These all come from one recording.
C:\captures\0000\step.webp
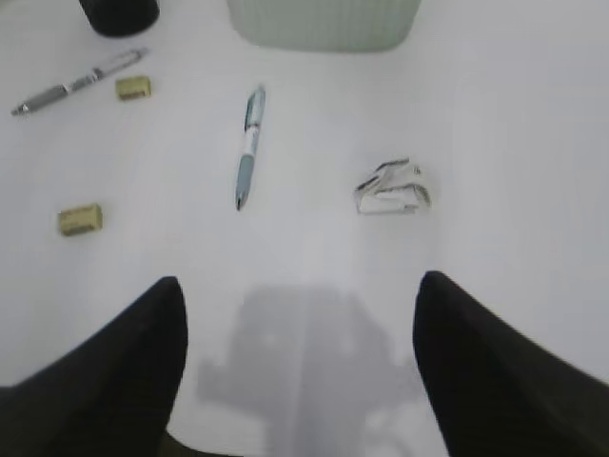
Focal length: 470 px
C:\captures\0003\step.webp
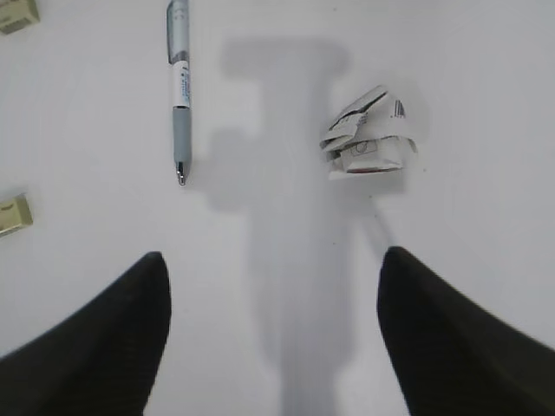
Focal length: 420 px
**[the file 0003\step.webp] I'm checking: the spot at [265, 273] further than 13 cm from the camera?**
yep

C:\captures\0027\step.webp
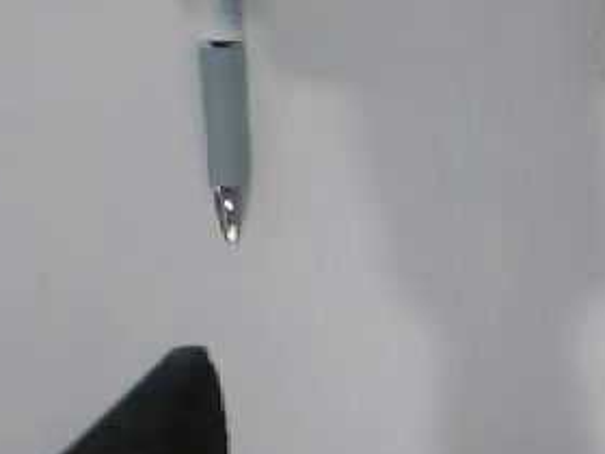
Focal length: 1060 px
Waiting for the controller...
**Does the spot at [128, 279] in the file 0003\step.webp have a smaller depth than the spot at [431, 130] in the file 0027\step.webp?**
yep

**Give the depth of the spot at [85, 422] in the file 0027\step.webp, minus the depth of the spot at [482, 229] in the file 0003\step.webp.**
4.1 cm

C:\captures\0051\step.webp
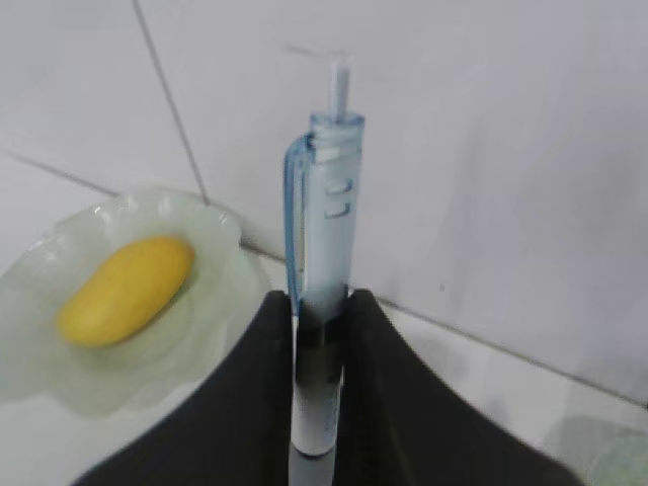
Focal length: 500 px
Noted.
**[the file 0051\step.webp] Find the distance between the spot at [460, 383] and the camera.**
38.0 cm

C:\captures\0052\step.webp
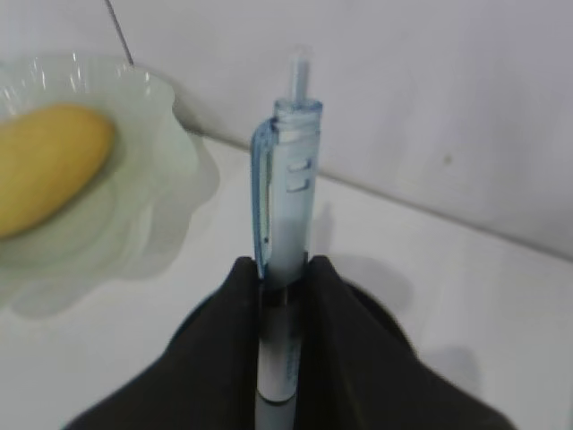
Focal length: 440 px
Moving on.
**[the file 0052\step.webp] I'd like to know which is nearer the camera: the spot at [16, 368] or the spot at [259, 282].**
the spot at [259, 282]

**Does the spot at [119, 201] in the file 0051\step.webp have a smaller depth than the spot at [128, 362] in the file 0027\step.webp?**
nope

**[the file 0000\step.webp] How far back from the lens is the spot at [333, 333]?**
33.1 cm

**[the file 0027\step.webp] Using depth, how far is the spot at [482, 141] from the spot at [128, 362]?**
11.7 cm

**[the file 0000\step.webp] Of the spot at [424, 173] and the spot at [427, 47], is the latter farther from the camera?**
yep

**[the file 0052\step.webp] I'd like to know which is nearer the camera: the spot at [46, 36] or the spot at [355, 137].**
the spot at [355, 137]

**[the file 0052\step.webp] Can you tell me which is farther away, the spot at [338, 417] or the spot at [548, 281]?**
the spot at [548, 281]

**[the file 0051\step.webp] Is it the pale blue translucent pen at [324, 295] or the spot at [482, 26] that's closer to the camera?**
the pale blue translucent pen at [324, 295]

